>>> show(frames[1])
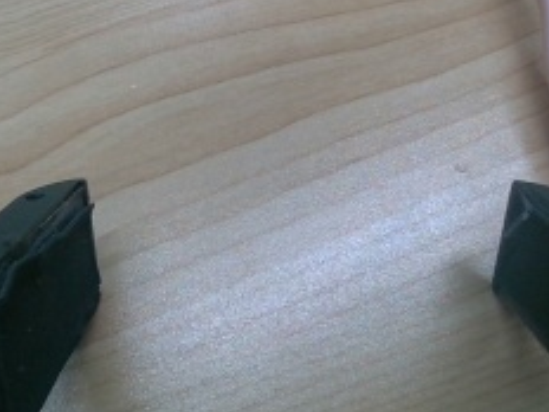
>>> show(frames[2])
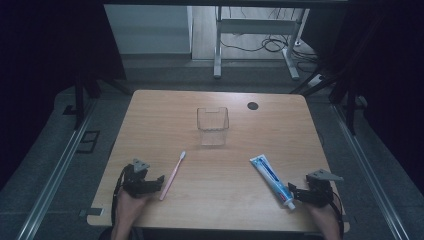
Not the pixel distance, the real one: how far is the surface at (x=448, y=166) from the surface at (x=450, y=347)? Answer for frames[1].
4 centimetres

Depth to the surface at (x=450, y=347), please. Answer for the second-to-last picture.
10 centimetres

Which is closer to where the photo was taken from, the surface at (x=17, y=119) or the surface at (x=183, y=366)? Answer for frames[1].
the surface at (x=183, y=366)

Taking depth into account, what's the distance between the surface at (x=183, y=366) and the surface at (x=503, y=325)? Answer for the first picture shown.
6 centimetres

